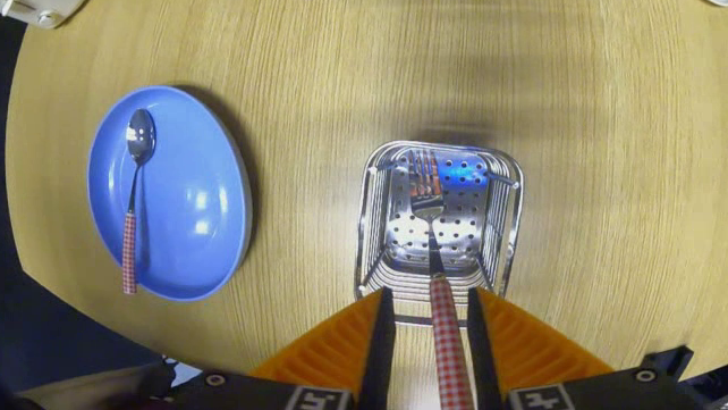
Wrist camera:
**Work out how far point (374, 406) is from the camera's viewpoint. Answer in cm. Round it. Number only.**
8

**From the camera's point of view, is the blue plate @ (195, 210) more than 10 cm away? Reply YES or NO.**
YES

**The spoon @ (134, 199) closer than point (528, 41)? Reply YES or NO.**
NO

